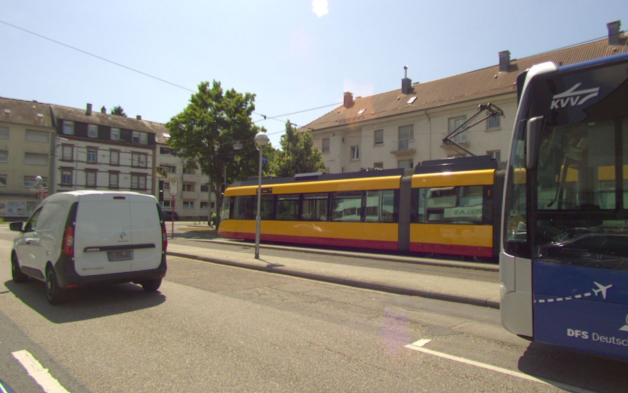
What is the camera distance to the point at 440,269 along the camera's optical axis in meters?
11.1

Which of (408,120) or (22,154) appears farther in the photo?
(22,154)

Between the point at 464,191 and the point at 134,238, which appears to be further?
the point at 464,191

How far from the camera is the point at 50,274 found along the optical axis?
648 centimetres

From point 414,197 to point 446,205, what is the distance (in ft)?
7.75

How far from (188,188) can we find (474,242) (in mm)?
63298

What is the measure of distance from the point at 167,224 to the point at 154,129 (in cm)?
6765

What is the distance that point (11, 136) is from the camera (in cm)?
5294

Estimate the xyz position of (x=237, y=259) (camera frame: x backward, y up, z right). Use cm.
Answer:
(-1160, -176, -218)

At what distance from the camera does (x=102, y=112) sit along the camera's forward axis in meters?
65.7

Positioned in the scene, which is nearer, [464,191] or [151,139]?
[464,191]

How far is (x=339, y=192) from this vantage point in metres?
16.7

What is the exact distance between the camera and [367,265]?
12.0 meters

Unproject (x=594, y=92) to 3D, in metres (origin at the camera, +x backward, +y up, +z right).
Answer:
(-3.46, 0.89, 2.47)

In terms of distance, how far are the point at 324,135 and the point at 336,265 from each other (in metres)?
30.9

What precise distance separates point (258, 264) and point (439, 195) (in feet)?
28.7

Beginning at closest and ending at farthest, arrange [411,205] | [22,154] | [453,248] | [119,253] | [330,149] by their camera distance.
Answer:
1. [119,253]
2. [453,248]
3. [411,205]
4. [330,149]
5. [22,154]

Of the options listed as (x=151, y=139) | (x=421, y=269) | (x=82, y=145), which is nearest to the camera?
(x=421, y=269)

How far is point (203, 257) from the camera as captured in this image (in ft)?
40.2

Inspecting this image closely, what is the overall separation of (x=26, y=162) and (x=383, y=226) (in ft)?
184

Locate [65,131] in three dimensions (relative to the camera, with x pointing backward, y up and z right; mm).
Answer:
(-56806, 8719, -34274)

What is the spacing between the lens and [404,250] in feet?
47.4

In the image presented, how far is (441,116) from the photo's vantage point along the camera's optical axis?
1254 inches
